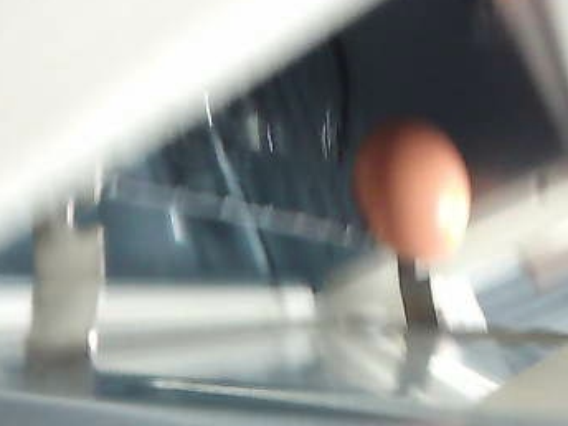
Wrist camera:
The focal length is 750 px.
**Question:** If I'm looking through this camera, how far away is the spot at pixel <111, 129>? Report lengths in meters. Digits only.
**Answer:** 0.105

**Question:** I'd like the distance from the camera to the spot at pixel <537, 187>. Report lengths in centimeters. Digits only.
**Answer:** 36.3

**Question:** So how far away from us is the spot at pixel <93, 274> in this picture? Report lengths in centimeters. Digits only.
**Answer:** 16.1

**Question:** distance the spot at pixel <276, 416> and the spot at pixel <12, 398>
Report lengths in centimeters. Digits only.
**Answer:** 3.8

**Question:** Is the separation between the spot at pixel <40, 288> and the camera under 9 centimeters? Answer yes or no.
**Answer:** no

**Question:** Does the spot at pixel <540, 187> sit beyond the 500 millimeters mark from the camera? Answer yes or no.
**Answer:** no

